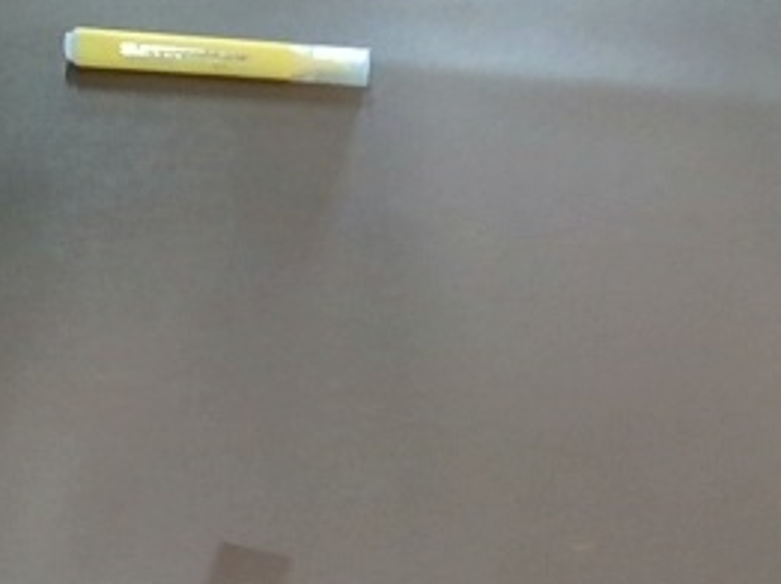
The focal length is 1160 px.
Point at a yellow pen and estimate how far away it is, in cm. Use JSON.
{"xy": [93, 49], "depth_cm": 51.8}
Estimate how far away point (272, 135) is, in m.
0.514
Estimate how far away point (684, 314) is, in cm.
48.5
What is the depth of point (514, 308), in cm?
47.2
